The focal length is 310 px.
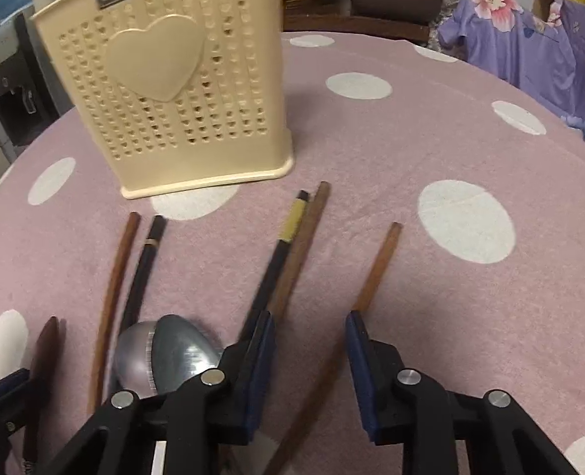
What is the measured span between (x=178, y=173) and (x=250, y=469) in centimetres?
17.9

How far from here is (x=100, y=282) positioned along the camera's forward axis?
162mm

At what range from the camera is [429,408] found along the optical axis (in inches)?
2.33

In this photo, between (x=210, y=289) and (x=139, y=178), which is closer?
(x=210, y=289)

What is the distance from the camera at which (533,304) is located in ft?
0.423

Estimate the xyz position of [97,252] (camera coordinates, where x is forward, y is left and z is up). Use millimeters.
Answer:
(177, 133, -9)

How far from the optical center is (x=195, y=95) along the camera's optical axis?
0.494 ft

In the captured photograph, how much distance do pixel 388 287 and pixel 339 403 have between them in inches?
2.46

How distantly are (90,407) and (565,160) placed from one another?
419 millimetres

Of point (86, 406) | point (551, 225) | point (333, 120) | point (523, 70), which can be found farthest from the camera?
point (523, 70)

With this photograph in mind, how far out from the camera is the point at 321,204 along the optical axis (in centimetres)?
18.1

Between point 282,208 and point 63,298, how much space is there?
159 mm

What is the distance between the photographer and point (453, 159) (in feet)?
0.674

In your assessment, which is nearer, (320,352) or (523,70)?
(320,352)

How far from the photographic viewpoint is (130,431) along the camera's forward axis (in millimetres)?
55

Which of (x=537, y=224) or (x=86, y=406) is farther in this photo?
(x=537, y=224)

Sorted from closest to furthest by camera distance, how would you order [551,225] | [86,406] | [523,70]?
1. [86,406]
2. [551,225]
3. [523,70]

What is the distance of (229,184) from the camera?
20.4cm

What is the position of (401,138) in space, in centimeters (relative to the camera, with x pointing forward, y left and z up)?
(22.4, -8.6, 8.0)

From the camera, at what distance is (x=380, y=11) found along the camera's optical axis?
1.625 ft

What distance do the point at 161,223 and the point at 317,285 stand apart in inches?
4.15

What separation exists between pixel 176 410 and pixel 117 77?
16.2cm

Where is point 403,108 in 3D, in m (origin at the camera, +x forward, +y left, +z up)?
(0.254, -0.102, 0.121)
